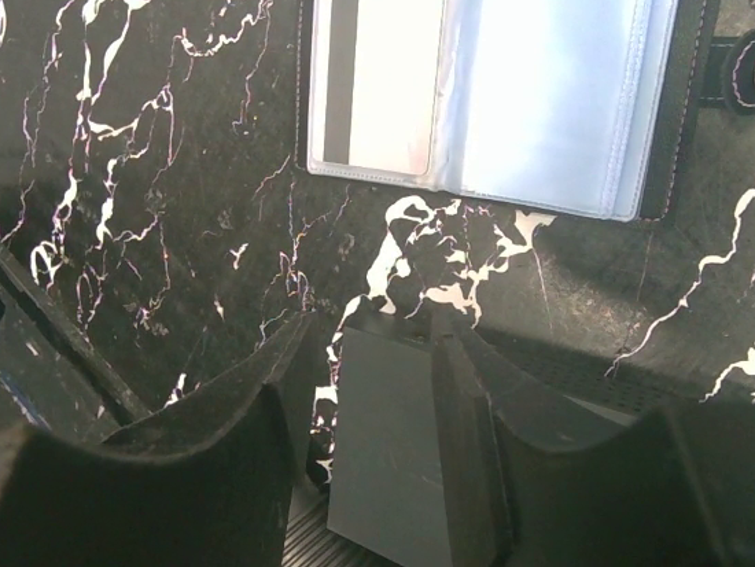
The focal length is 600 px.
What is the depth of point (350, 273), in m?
0.27
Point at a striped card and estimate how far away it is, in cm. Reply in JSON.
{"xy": [389, 48], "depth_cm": 22.7}
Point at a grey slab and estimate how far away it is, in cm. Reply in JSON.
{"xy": [389, 446], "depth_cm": 24.3}
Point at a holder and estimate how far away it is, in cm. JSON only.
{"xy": [567, 62], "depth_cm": 19.7}
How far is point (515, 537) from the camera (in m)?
0.07
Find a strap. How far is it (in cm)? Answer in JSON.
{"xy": [752, 69], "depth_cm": 18.1}
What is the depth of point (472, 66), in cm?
21.3
